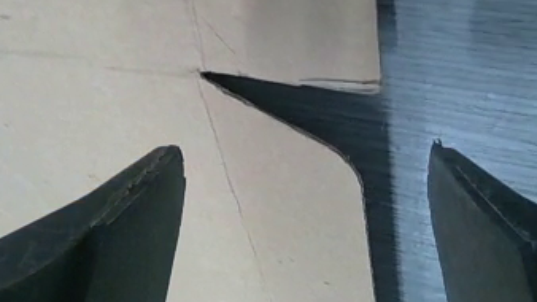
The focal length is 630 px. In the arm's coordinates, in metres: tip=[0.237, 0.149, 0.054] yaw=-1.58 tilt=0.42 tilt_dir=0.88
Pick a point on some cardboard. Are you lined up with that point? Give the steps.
Cardboard: at (23, 2)
Where the gripper would land: (352, 58)
Offset right in the picture: about -0.118 m
Offset up in the picture: about 0.000 m
Picture right, in the arm's axes = (cos(yaw), sin(yaw)) = (cos(-1.58), sin(-1.58)) = (-0.009, -1.000)
Picture up, in the arm's axes = (-sin(yaw), cos(yaw)) = (1.000, -0.009)
Move = offset right * picture right + offset up * picture up = -0.118 * (-0.009, -1.000) + 0.000 * (1.000, -0.009) = (0.001, 0.118) m
Target = tip + move = (0.237, 0.149) + (0.001, 0.118) = (0.238, 0.267) m
Distance to move = sqrt(0.001^2 + 0.118^2) = 0.118 m
Lined up (within 0.02 m)? 0.118 >= 0.02, so no
